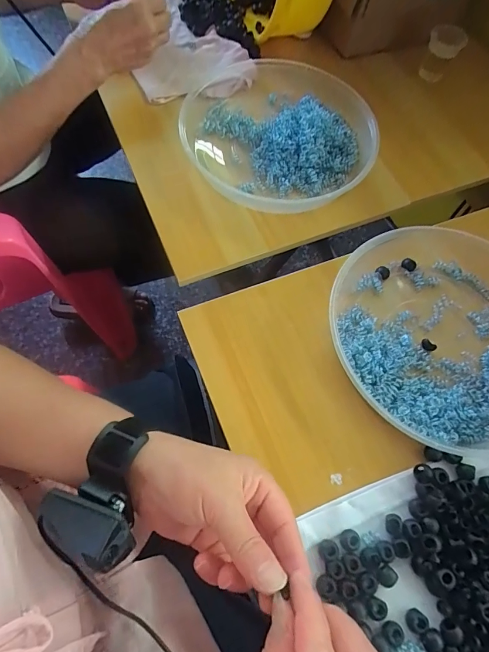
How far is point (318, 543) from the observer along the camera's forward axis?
313 millimetres

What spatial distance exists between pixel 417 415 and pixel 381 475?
0.062 m

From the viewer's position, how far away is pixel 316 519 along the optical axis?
0.320 meters

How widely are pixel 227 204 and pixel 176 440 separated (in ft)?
0.969

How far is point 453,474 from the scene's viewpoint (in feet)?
1.099

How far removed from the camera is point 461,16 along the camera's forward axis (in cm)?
56.0

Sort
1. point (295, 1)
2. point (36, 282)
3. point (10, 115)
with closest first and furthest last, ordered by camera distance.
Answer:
point (10, 115), point (295, 1), point (36, 282)

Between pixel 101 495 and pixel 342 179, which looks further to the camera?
pixel 342 179

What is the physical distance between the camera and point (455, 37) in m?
0.514

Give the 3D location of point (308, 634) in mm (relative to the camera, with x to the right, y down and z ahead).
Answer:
(34, 165, 205)

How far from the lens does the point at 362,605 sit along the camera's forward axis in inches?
11.39

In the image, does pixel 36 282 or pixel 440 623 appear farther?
pixel 36 282

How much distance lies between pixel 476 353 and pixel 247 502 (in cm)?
27.5

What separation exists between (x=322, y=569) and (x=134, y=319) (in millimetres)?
743

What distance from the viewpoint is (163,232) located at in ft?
1.651

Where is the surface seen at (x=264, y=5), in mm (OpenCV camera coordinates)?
(30, -469, 561)

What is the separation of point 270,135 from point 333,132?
0.078 meters

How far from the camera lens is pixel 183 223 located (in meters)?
0.493

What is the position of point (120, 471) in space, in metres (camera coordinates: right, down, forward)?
(-0.085, 0.099, 0.262)

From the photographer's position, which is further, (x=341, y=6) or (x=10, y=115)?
(x=341, y=6)

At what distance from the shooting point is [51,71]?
0.407 m

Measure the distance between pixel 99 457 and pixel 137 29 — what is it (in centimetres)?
46.3

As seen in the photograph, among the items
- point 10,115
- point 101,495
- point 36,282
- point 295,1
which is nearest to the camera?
point 101,495
